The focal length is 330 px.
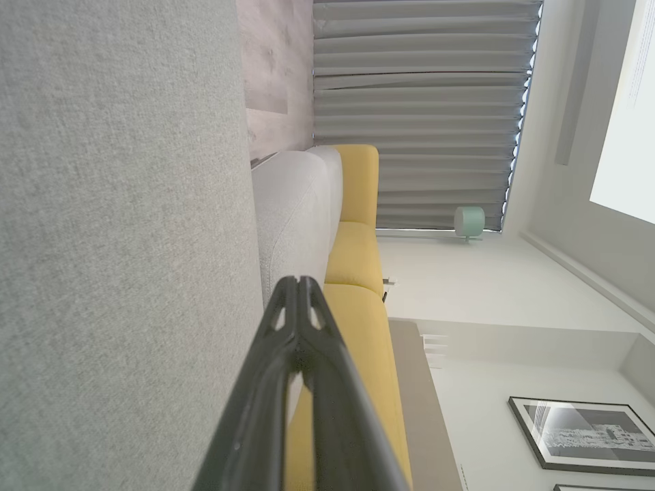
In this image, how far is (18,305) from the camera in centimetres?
9.6

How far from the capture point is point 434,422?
1.339m

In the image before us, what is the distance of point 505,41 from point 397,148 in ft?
4.296

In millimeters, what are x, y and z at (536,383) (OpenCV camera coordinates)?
(1183, 784, 1936)

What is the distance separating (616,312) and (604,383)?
1.604ft

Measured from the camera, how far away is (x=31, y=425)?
0.327 ft

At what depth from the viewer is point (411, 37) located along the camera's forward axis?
10.728 ft

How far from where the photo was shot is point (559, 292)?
2448 mm

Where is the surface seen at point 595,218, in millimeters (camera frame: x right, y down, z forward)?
(2088, -209, 2749)

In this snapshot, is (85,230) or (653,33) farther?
(653,33)

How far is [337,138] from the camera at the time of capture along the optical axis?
11.839ft

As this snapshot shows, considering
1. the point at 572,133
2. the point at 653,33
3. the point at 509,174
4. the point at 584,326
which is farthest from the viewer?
the point at 509,174

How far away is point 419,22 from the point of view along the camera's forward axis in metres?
3.228

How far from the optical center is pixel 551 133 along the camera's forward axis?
11.020 feet

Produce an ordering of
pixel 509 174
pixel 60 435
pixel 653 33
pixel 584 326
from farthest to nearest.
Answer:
pixel 509 174, pixel 653 33, pixel 584 326, pixel 60 435

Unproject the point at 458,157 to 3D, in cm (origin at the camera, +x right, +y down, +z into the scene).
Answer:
(133.5, -90.0, 358.3)

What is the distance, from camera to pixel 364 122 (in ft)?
11.622

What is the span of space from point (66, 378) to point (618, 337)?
261.7 centimetres

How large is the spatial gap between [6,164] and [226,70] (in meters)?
0.223

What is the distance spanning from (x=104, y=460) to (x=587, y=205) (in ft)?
11.528

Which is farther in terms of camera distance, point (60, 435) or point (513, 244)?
point (513, 244)

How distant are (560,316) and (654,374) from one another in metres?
0.512

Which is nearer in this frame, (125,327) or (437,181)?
(125,327)
